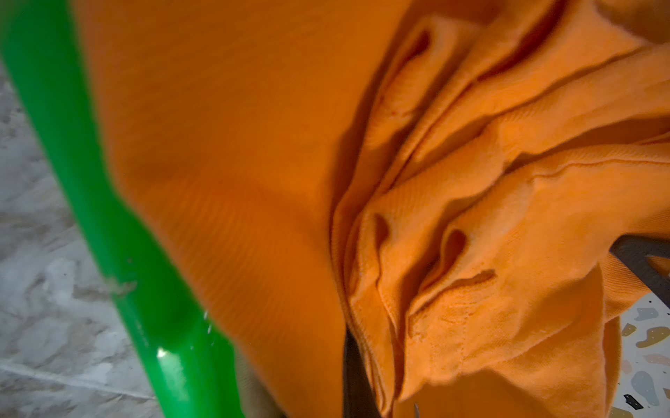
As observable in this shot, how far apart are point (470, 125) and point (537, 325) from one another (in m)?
0.122

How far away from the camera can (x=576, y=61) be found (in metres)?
0.080

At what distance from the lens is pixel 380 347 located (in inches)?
4.02

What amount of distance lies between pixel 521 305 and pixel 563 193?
5.9cm

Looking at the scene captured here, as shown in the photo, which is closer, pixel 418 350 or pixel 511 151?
pixel 511 151

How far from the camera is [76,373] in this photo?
0.521 ft

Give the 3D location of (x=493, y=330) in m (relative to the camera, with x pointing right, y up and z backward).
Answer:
(0.085, -0.058, -0.122)

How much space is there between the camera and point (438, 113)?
0.237ft

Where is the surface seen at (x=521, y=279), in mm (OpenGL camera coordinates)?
(96, -32, -118)

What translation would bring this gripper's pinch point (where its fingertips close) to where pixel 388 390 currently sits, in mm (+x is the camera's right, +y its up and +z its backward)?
(26, -26, -12)

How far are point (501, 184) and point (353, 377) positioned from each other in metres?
0.083

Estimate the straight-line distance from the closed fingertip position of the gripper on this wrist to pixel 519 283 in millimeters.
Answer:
99

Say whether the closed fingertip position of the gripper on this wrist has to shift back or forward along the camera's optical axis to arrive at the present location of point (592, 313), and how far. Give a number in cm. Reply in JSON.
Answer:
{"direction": "forward", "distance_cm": 4.1}

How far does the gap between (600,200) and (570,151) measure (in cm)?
3.7

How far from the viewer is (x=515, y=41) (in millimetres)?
72

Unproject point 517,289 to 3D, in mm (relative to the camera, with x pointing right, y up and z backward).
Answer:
(95, -37, -120)

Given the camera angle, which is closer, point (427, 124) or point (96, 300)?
point (427, 124)

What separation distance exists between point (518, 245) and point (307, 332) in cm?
10.2

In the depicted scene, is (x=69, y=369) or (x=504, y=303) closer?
(x=504, y=303)

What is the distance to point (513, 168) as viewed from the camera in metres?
0.093

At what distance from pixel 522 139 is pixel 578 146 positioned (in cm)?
3.4

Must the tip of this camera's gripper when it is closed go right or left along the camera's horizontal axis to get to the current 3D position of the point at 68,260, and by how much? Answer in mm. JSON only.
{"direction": "left", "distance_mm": 153}

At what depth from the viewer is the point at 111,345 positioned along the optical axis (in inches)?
6.38

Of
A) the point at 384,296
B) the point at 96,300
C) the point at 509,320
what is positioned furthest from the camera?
the point at 96,300

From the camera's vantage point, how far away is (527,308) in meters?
0.126

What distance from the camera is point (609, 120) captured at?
93 mm

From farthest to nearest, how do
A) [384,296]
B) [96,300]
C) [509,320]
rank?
[96,300], [509,320], [384,296]
